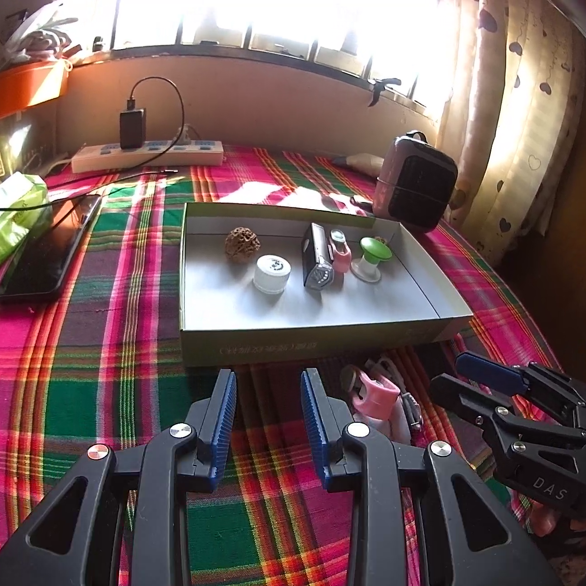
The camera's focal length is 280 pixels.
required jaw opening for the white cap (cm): 2.7
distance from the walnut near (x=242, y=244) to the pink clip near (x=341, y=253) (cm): 9.6
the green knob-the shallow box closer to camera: shallow box
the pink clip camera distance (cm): 25.2
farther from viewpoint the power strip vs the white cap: power strip
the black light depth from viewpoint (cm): 21.3
